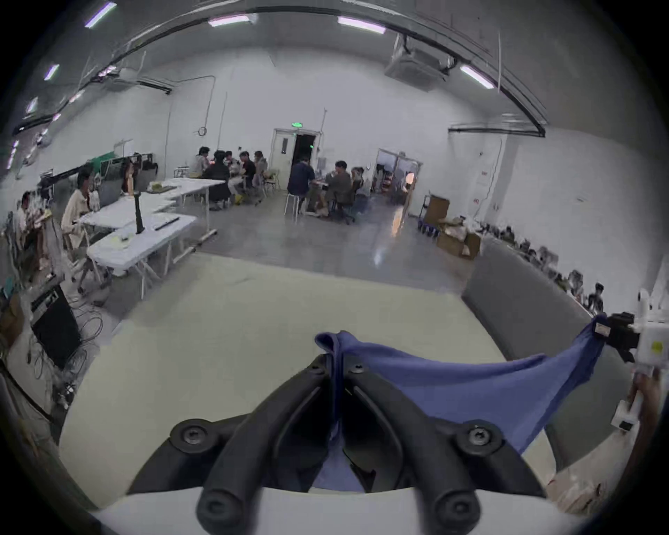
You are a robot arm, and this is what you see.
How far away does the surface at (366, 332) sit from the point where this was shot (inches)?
34 inches

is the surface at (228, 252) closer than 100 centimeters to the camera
nope

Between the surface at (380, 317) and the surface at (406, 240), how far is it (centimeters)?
372 centimeters

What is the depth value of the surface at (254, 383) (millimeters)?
548 millimeters

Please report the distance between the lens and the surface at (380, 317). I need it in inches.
39 inches

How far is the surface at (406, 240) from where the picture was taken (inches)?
170 inches

